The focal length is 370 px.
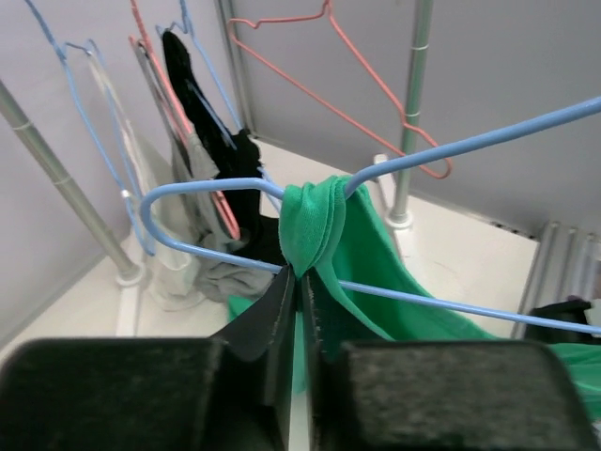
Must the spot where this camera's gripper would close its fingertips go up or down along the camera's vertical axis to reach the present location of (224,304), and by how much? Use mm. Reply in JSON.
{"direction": "down", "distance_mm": 110}

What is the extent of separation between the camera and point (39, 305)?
660mm

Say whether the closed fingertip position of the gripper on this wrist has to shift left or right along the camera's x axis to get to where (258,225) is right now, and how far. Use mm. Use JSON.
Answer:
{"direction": "left", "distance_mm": 68}

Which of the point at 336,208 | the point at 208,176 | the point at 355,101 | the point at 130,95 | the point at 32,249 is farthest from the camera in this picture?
the point at 355,101

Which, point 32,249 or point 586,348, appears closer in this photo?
point 586,348

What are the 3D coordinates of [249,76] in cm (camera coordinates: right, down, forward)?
(-12.8, -37.0, 87.9)

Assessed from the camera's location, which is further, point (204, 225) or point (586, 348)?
point (204, 225)

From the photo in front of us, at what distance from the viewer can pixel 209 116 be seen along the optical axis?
0.505 meters

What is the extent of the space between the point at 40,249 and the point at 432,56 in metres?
0.749

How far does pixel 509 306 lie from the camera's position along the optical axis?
604 mm

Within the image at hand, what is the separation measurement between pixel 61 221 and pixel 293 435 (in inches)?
20.93

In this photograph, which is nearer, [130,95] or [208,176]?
[208,176]

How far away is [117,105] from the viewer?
558 mm

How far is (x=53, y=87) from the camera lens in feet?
1.817

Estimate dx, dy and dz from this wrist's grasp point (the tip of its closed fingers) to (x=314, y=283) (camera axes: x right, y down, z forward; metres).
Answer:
(0.005, 0.000, -0.028)

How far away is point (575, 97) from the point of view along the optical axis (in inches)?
21.36

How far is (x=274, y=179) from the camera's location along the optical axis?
832 mm

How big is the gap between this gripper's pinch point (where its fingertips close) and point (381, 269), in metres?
0.046

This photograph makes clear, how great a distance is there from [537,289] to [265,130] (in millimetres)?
719

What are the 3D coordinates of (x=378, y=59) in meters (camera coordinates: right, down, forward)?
(0.140, -0.315, 0.673)

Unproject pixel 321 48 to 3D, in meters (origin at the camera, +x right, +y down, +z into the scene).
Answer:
(0.037, -0.359, 0.720)

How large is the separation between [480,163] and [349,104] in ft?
0.944

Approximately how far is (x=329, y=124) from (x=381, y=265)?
0.724 meters

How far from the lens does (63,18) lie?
532 millimetres

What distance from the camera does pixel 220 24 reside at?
786 millimetres

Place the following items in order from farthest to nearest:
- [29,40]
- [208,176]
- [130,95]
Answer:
[130,95] → [29,40] → [208,176]

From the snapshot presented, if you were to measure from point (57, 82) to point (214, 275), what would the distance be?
0.384 m
